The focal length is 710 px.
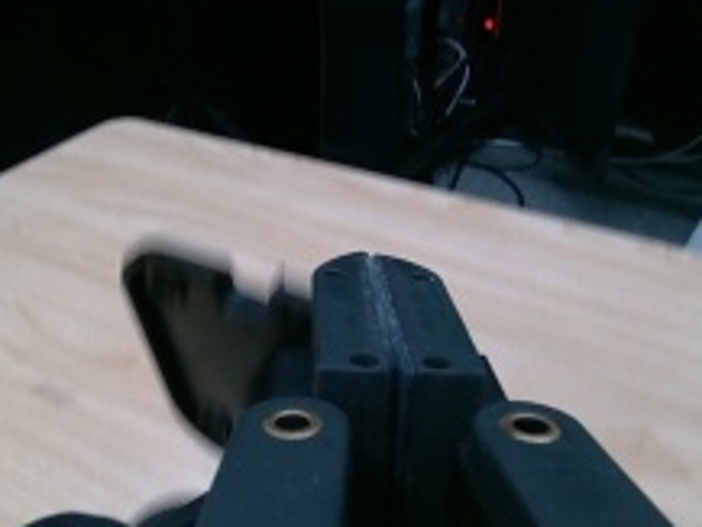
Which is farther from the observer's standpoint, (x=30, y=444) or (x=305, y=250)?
(x=305, y=250)

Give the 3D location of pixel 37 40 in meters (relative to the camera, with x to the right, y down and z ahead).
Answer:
(-0.472, -0.335, 1.041)

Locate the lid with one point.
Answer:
[195,331]

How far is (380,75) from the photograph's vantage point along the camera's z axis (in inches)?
62.72

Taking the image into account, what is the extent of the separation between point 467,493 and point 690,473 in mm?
258

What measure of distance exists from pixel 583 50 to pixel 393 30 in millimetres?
409

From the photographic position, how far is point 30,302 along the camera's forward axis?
404 millimetres

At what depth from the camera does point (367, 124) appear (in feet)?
5.475

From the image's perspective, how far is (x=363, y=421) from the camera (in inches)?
3.17

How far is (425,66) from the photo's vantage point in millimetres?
1743

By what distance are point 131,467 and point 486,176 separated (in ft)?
5.401

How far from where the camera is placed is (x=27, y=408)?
1.090ft

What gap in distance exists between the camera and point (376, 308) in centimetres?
9.7

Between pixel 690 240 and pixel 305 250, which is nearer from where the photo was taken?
pixel 305 250

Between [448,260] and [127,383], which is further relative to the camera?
[448,260]

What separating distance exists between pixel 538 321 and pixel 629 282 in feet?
0.214

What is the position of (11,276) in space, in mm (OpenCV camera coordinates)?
(-211, 8, 426)

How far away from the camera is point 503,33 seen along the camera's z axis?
174.9 cm
